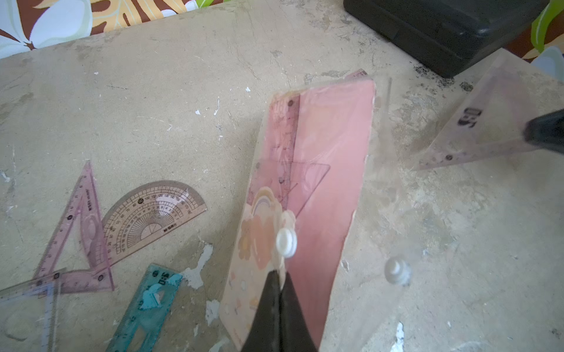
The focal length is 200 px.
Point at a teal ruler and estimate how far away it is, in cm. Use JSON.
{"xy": [153, 297], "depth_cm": 15.4}
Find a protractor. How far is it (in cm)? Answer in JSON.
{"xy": [165, 203], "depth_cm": 18.9}
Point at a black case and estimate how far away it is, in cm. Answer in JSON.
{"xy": [449, 33], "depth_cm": 25.3}
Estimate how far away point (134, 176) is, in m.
0.201
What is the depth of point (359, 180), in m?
0.097
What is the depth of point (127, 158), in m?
0.211
